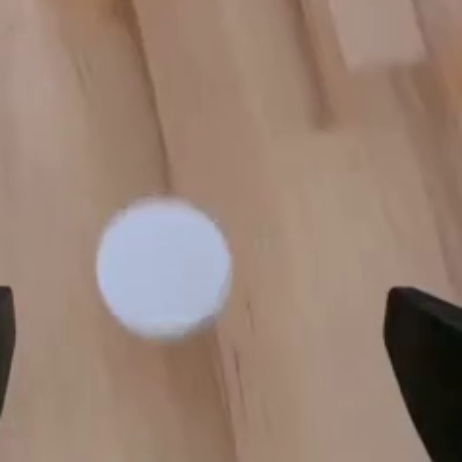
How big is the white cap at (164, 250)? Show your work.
Real span ≈ 4.6 cm
Opposite edges: (164, 198), (164, 337)
Span in the image = 337 - 198 = 139 px
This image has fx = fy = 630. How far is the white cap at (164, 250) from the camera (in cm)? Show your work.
Distance = focal length * real span / span in the image = 630 * 4.6 / 139 = 20.8 cm
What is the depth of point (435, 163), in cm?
28.9
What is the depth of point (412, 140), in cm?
29.1
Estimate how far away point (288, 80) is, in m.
0.294
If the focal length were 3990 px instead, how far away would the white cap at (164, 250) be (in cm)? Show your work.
Distance = focal length * real span / span in the image = 3990 * 4.6 / 139 = 132.0 cm
